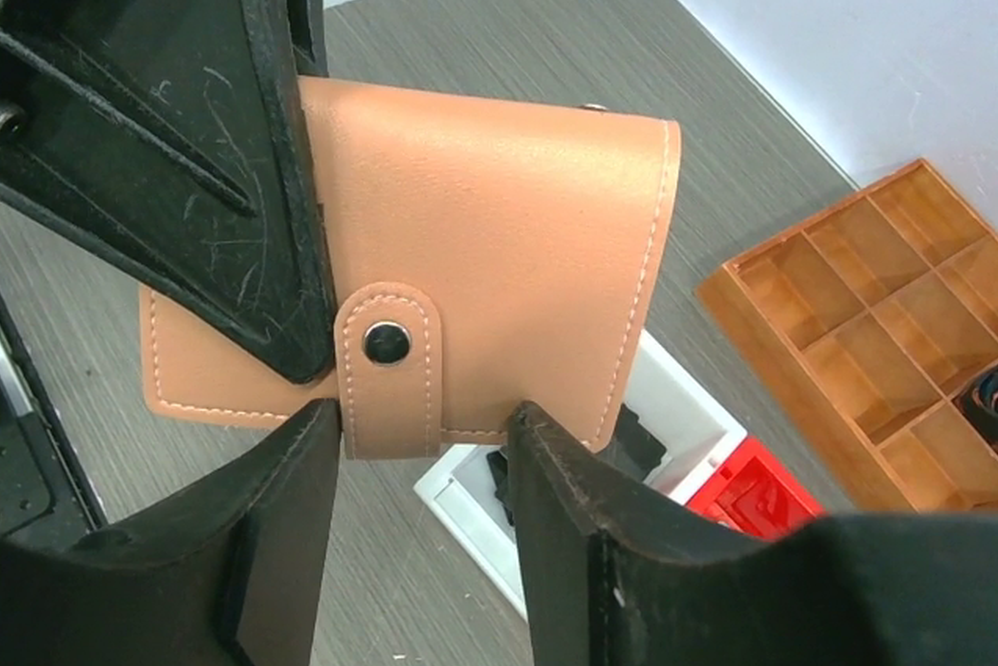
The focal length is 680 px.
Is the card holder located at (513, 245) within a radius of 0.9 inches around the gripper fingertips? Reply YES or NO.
NO
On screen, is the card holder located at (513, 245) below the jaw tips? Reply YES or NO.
NO
